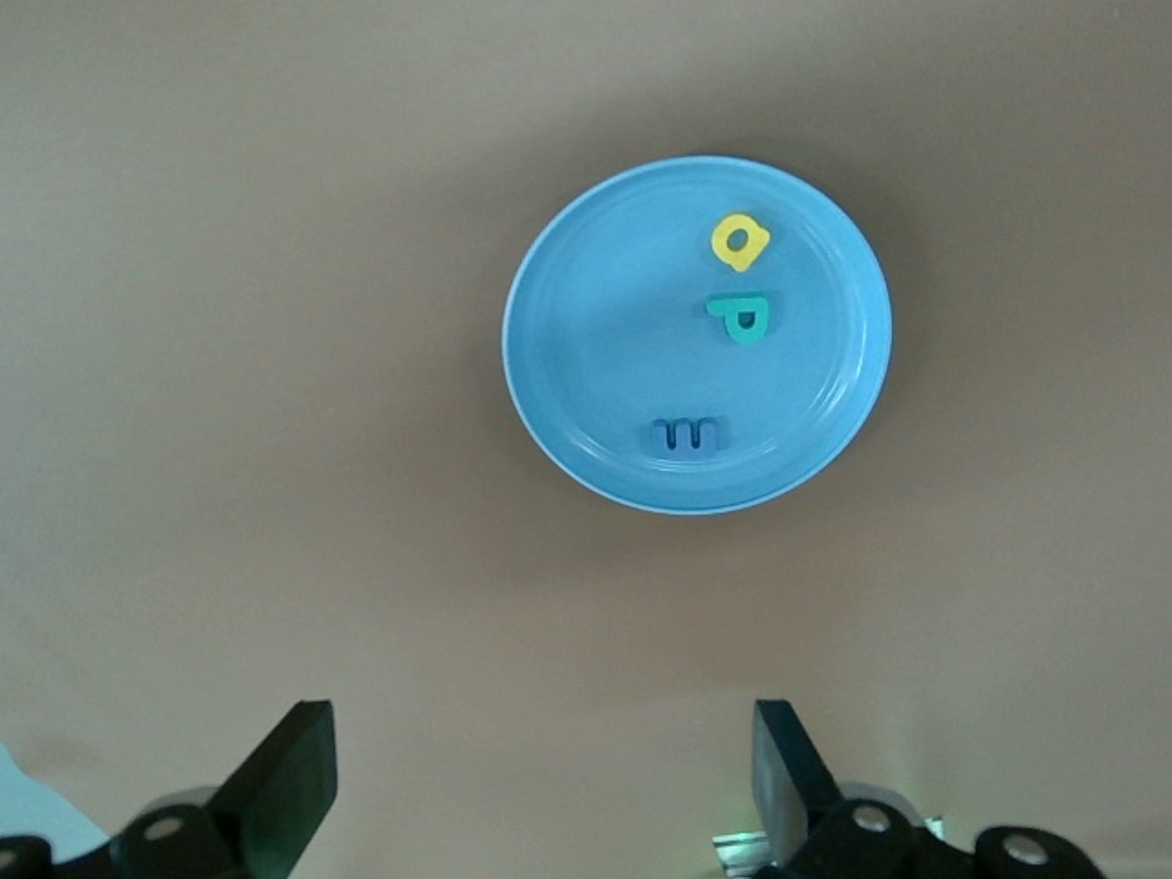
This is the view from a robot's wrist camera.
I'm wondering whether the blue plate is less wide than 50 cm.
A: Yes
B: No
A
